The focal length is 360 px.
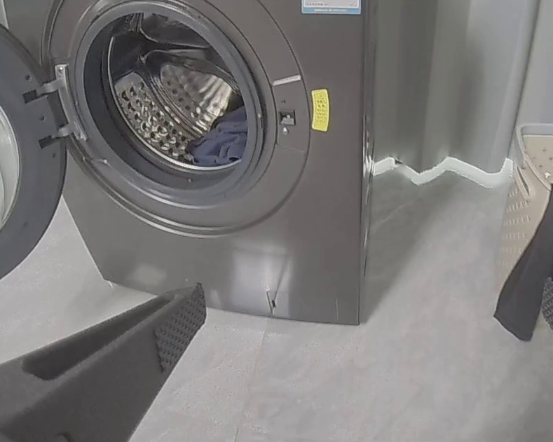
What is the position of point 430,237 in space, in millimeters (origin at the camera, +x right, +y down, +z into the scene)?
(388, 55, 900)

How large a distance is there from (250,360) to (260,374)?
1.40 inches

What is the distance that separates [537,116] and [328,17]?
0.897 metres

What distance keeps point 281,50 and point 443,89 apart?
0.698 meters

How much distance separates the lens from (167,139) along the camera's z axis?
0.828 meters

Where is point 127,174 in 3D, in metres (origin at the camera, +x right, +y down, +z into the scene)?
(-0.255, -0.068, 0.624)

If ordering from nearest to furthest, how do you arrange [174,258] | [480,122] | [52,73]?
1. [52,73]
2. [174,258]
3. [480,122]

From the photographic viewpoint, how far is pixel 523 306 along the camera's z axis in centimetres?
51.5

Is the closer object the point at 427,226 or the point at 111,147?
the point at 111,147

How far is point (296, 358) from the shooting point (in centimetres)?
71.7

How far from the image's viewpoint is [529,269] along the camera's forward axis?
1.604ft

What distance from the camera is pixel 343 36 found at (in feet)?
1.193

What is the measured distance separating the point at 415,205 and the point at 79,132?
2.758ft

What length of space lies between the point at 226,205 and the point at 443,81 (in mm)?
701

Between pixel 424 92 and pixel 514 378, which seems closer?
pixel 514 378

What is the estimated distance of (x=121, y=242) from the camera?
75.1cm

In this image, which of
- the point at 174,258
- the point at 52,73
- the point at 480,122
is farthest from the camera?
the point at 480,122

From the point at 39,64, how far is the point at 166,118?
13.58 inches

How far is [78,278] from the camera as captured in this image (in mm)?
916

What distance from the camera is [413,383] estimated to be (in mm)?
635

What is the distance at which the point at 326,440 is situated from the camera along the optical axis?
0.592m

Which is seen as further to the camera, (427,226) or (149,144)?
(427,226)

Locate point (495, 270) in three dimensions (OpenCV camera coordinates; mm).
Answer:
(490, 141, 765)
